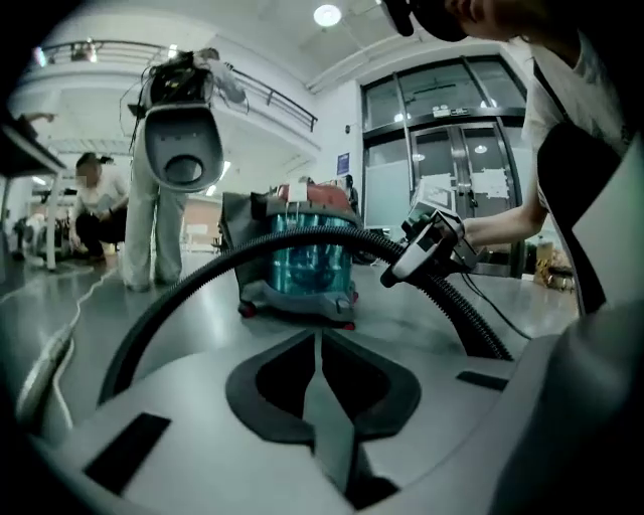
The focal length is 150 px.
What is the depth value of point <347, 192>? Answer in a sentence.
In this image, the depth of point <347, 192> is roughly 257cm.
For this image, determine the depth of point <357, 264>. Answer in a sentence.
Looking through the camera, point <357, 264> is about 256cm away.
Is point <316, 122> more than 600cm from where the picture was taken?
Nope.
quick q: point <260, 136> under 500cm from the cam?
Yep.
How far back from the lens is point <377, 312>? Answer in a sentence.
From the viewpoint of this photo, point <377, 312> is 56cm away.
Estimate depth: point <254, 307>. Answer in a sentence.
The depth of point <254, 307> is 47cm.
